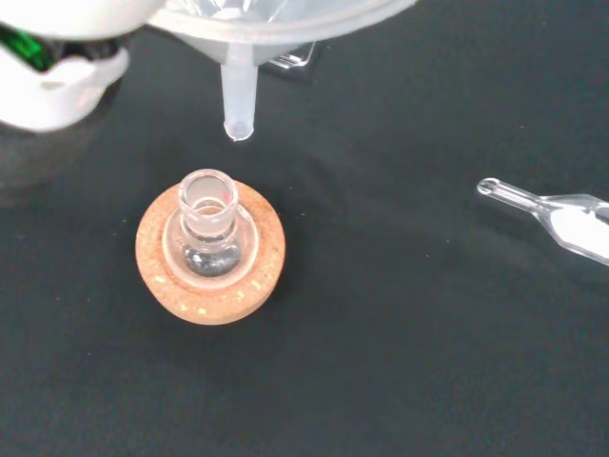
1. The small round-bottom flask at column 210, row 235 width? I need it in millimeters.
48 millimeters
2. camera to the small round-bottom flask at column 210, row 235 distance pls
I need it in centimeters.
27 centimeters
